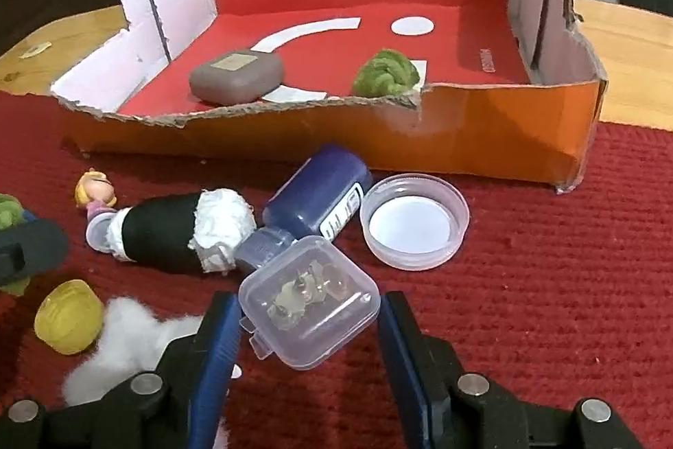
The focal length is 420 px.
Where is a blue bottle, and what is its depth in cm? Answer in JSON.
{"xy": [320, 197], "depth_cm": 14.9}
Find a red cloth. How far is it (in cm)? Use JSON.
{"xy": [619, 307], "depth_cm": 11.9}
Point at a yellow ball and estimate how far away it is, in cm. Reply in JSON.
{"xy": [70, 317], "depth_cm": 12.8}
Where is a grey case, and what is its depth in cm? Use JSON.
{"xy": [238, 78], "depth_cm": 22.5}
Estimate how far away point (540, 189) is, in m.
0.17
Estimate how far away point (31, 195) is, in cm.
21.9
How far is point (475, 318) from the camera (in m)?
0.13
